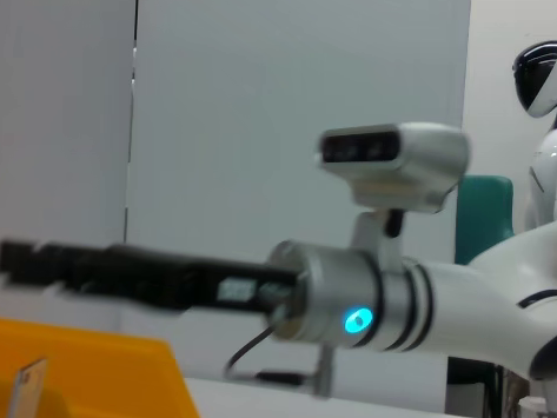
- i need the depth for the spot at [226, 147]
[cm] Tell me briefly.
- Approximately 85.6cm.
- Give me the depth of the spot at [90, 66]. [cm] Tell me briefly.
- The camera is 76.4cm from the spot at [90, 66].
- Can you measure the spot at [226, 147] to the spot at [86, 364], in cm? Tell me briefly.
- The distance is about 36.9cm.
- Quick check: how far is the spot at [409, 25] from the spot at [550, 110], in cm? Tell me briefly.
- About 144.1cm, straight-line.
- Quick check: how far is the spot at [90, 66] from the spot at [326, 405], in cm? Tell me briefly.
- approx 45.4cm
